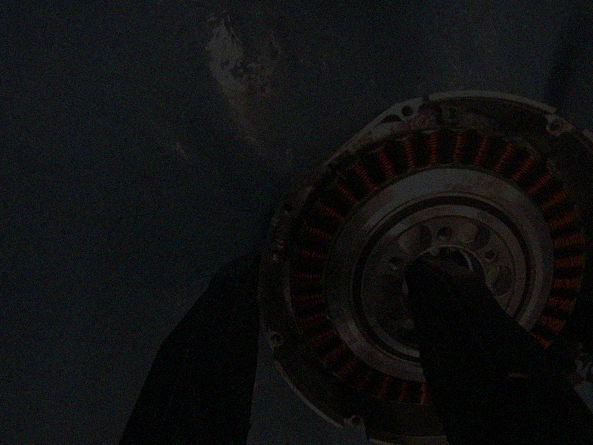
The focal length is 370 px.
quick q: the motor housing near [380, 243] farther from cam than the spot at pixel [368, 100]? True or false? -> False
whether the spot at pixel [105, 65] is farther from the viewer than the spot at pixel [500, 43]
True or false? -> False
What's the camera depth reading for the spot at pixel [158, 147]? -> 110 millimetres
